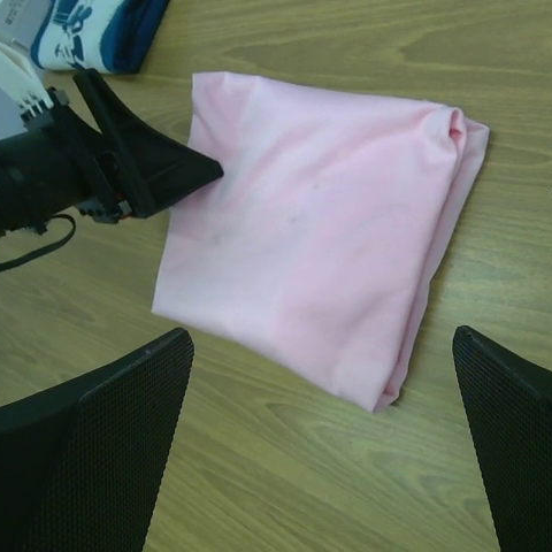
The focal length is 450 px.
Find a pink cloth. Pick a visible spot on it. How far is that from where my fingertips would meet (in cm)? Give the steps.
Where the fingertips would meet: pixel (319, 338), depth: about 14.9 cm
Pink cloth: pixel (305, 258), depth: about 32.0 cm
Ahead = object depth - fingertip depth = 32.0 - 14.9 = 17.1 cm
Right of the fingertips: about -1.7 cm
Down from the fingertips: about -3.4 cm
Straight-line distance = sqrt(ahead^2 + right^2 + down^2) = sqrt(17.1^2 + (-1.7)^2 + (-3.4)^2) = 17.5 cm
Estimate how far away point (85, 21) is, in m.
0.492
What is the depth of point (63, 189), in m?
0.304
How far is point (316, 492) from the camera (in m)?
0.310
